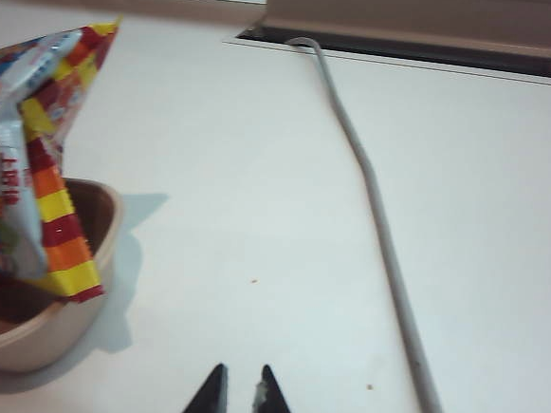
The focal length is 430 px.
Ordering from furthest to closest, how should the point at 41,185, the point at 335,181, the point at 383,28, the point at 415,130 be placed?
the point at 383,28 → the point at 415,130 → the point at 335,181 → the point at 41,185

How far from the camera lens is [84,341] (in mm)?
228

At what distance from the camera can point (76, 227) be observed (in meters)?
0.183

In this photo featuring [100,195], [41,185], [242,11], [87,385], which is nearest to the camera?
[41,185]

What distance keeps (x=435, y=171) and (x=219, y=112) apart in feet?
0.673

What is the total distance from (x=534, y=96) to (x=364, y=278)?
0.949ft

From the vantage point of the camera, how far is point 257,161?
34.7cm

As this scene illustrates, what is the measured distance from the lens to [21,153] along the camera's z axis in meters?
0.174

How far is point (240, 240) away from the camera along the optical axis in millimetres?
280

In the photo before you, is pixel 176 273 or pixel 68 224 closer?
pixel 68 224

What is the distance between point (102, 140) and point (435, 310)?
1.001 ft

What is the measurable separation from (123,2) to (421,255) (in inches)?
26.27

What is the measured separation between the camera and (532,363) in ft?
0.676

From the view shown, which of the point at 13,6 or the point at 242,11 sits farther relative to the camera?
the point at 13,6

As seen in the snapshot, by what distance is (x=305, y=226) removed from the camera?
0.287 metres

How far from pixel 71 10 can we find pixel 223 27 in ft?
0.893

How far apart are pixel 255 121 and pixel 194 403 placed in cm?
33.6

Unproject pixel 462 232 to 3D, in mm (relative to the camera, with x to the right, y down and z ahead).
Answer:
(120, 16, 276)

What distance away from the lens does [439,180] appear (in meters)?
0.318

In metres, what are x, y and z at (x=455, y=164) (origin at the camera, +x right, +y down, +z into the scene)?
(0.139, -0.032, 0.331)

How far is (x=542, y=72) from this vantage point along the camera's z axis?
1.467ft

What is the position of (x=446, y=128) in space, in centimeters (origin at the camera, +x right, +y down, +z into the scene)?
(14.7, -6.7, 37.2)

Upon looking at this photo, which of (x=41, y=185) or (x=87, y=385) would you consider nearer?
(x=41, y=185)
